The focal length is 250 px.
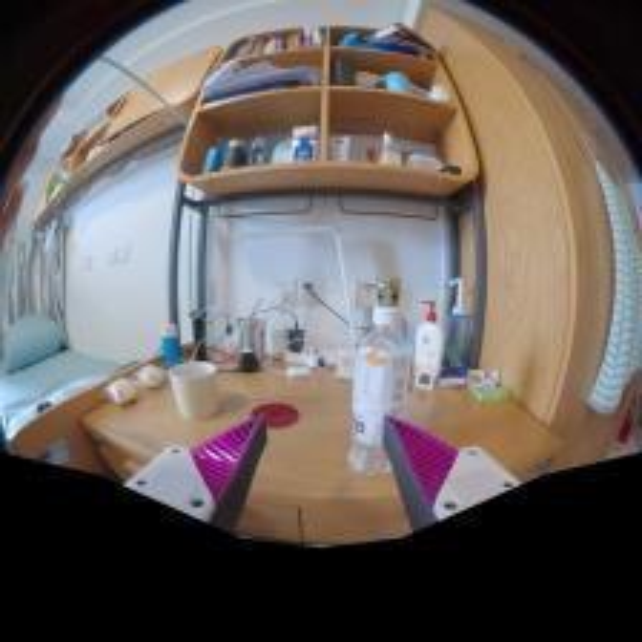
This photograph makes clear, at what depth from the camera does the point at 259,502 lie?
10.10 inches

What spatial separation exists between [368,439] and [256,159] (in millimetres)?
786

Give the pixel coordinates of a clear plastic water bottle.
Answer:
(374, 376)

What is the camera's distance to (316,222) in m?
0.766

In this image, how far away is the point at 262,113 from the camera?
57.6cm

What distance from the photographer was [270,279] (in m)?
0.802

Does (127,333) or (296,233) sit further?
(127,333)

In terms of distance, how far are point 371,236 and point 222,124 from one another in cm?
65.4

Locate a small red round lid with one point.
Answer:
[270, 419]

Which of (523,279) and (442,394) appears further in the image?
(442,394)

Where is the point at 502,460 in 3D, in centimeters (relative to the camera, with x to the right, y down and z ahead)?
(31.3, 24.4, 28.9)

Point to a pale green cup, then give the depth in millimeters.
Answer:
[193, 391], 429 millimeters

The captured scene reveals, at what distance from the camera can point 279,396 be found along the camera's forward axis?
59.8 centimetres

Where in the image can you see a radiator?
[620,288]

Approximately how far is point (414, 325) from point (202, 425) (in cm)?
69.2

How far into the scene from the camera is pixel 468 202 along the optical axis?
0.610 metres

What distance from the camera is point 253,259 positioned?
79.5 cm

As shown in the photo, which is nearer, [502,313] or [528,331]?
[528,331]

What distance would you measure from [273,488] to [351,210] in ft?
2.521

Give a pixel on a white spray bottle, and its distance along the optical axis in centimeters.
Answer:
(428,348), 60.0 centimeters

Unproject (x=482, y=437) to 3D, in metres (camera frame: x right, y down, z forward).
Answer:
(0.314, 0.230, 0.373)

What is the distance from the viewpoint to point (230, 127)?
61.4cm

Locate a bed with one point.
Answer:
(35, 351)
